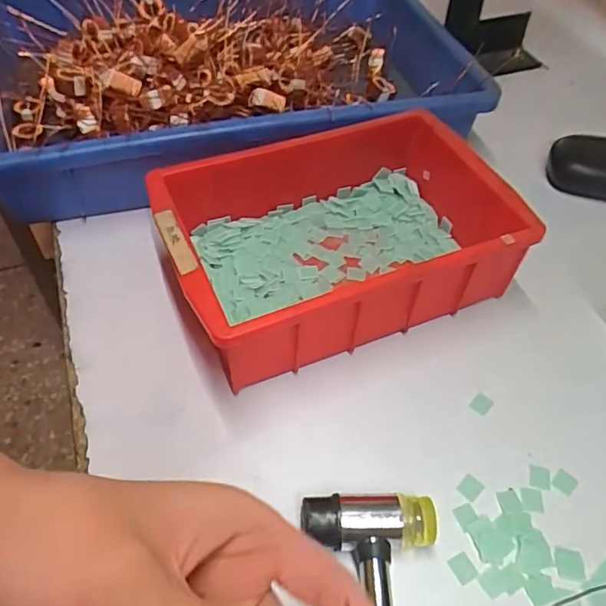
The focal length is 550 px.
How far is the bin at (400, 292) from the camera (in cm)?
33.7
